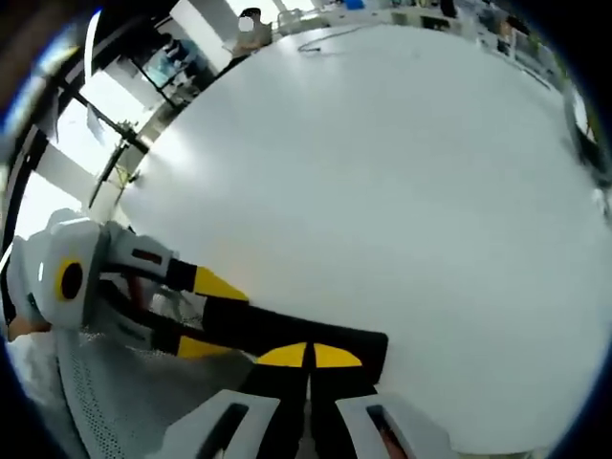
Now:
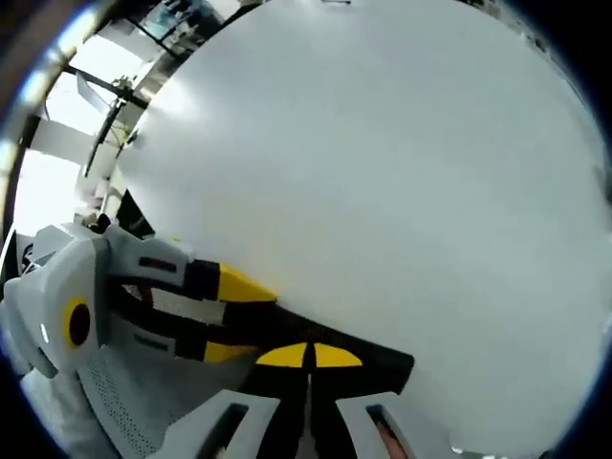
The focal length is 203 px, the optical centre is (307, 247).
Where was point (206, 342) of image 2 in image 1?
[180, 337]
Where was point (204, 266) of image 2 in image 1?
[184, 263]
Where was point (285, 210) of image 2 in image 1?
[259, 228]
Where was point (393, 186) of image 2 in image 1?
[348, 195]
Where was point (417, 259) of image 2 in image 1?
[376, 251]
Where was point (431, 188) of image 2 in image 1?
[383, 190]
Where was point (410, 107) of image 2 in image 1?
[362, 130]
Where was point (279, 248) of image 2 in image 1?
[254, 259]
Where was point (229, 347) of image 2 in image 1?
[201, 343]
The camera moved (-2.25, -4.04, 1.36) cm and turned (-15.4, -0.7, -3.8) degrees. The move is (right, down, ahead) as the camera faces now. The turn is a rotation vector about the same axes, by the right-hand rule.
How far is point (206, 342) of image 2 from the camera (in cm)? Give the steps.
Same point in image 1: (180, 337)
Lens distortion: too large to triangulate
Depth by eye ≈ 11.8 cm
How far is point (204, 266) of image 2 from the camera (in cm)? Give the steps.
Same point in image 1: (184, 263)
Lens distortion: too large to triangulate
Depth by eye ≈ 11.1 cm
